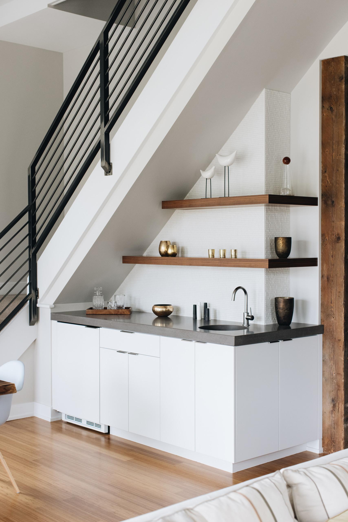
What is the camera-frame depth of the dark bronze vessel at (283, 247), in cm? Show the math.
Opposite edges: (282, 236), (282, 258)
Physical size parallel to the image plane ≈ 14.7 cm
Size in the image = 258 − 236 = 22 px
Focal length ≈ 570 px
Distance from the camera = focal length × physical size ÷ size in the image = 570 × 14.7 ÷ 22 = 380.9 cm
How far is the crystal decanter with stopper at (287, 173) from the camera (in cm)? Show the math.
Opposite edges: (287, 156), (287, 195)
Physical size parallel to the image plane ≈ 26.7 cm
Size in the image = 195 − 156 = 39 px
Distance from the camera = focal length × physical size ÷ size in the image = 570 × 26.7 ÷ 39 = 390.2 cm
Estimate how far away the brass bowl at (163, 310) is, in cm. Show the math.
Opposite edges: (152, 310), (173, 310)
Physical size parallel to the image plane ≈ 16.4 cm
Size in the image = 173 − 152 = 21 px
Distance from the camera = focal length × physical size ÷ size in the image = 570 × 16.4 ÷ 21 = 445.1 cm
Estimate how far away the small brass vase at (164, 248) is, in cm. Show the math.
Opposite edges: (164, 240), (164, 256)
Physical size parallel to the image plane ≈ 12.6 cm
Size in the image = 256 − 240 = 16 px
Distance from the camera = focal length × physical size ÷ size in the image = 570 × 12.6 ÷ 16 = 448.9 cm
